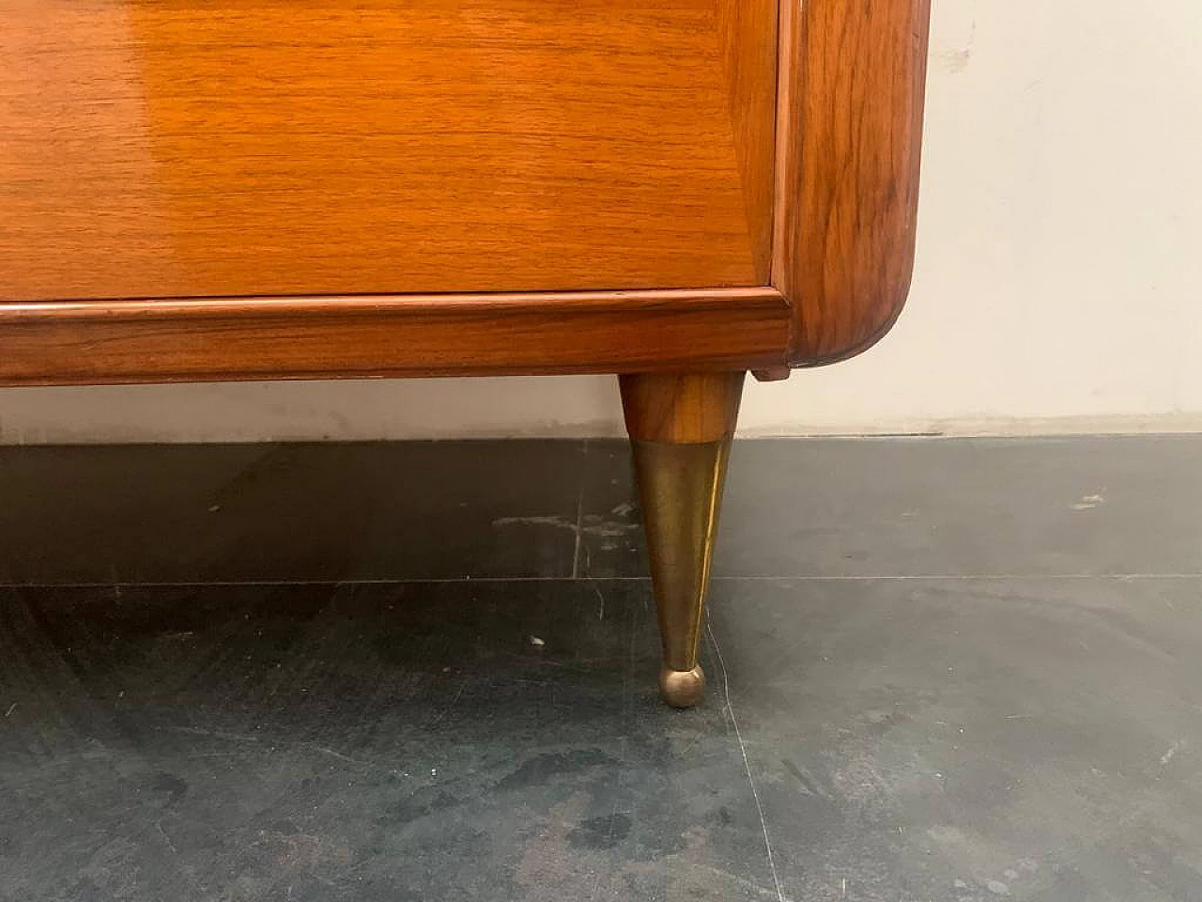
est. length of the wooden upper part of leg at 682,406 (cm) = 5.4
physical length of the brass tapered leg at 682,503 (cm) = 16.2
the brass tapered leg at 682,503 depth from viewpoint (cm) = 63.5
